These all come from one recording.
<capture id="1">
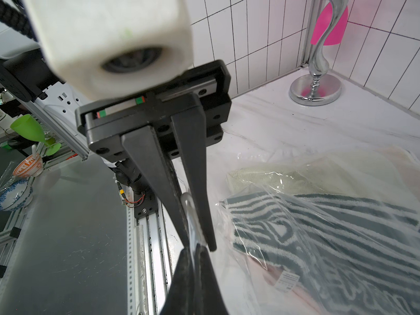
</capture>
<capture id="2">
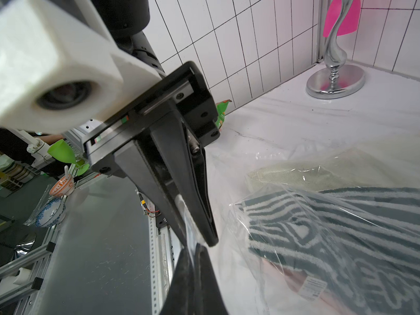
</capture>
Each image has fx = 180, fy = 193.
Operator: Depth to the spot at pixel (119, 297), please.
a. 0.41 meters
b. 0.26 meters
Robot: a
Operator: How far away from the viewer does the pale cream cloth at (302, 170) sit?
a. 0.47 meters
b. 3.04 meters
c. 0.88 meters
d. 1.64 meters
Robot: a
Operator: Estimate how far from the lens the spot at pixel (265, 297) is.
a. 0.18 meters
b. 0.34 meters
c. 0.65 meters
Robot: b
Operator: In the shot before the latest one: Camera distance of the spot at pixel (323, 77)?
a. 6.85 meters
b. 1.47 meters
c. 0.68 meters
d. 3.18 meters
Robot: c
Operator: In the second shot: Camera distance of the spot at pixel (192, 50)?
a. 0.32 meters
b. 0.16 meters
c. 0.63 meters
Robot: c
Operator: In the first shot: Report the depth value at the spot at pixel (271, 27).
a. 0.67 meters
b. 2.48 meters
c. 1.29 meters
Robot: a
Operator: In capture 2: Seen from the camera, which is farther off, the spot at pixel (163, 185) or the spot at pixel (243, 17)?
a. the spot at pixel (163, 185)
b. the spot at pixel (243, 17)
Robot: b
